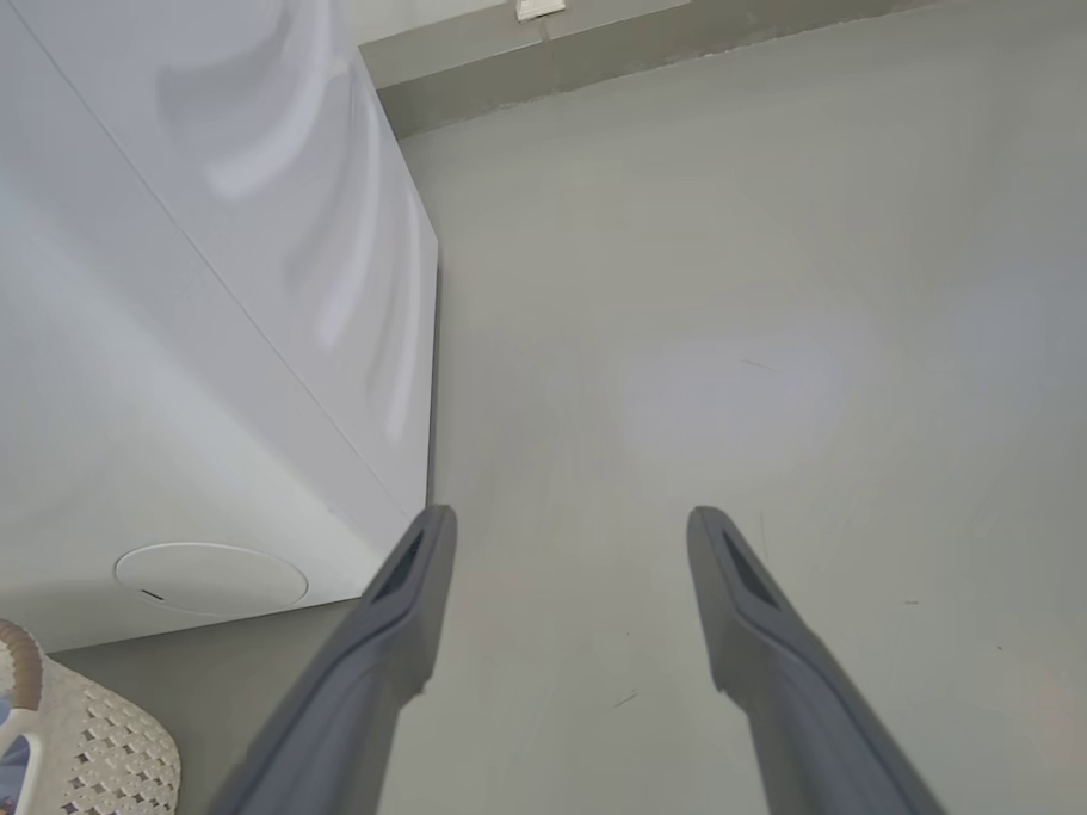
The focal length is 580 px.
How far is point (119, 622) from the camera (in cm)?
38.8
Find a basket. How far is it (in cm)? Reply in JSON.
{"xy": [99, 764], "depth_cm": 29.7}
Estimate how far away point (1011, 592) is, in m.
0.317
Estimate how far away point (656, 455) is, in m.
0.427
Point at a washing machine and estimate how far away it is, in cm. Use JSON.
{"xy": [87, 300], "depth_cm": 19.0}
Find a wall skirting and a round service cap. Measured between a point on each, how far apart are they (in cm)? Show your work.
Wall skirting: pixel (625, 48), depth ≈ 76.6 cm
Round service cap: pixel (210, 580), depth ≈ 34.8 cm
Gap across the image ≈ 66.7 cm
Depth gap = 76.6 - 34.8 = 41.8 cm
Distance = sqrt(gap across the image^2 + depth gap^2) = sqrt(66.7^2 + 41.8^2) = 78.7 cm
